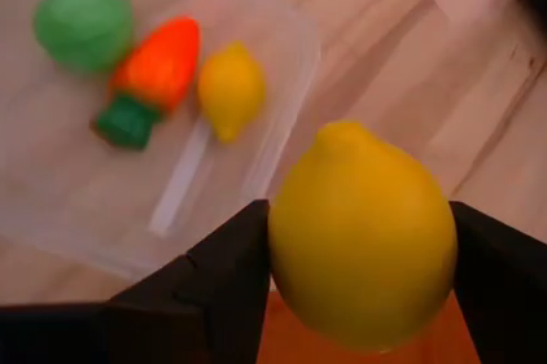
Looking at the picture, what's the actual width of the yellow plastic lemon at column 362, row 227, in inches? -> 1.7 inches
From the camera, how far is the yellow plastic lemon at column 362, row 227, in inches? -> 3.5 inches
